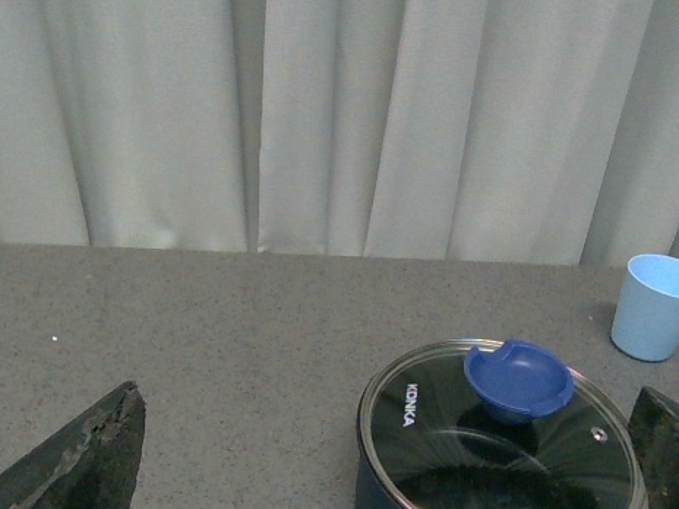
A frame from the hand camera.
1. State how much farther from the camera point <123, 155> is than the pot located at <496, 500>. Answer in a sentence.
Point <123, 155> is farther by 32 cm.
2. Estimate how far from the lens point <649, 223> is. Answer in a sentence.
It's about 71 cm away.
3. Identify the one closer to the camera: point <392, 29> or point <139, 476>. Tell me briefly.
Point <139, 476>.
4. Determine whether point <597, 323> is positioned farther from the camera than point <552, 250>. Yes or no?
no
